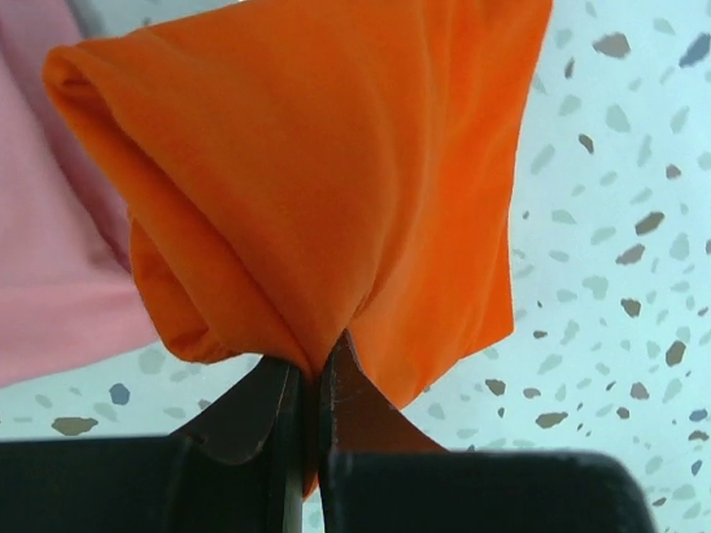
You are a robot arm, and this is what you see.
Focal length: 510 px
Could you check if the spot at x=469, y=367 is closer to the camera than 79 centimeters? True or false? true
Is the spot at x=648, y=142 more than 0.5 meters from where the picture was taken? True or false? false
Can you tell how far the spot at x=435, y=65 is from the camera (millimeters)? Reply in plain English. From where the picture was taken, the spot at x=435, y=65 is about 201 millimeters away.
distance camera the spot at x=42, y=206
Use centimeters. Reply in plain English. From the lens, the spot at x=42, y=206 is about 19.7 centimeters away.
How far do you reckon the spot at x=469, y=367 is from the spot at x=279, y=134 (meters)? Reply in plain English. Taking depth into account, the spot at x=469, y=367 and the spot at x=279, y=134 are 0.256 meters apart.
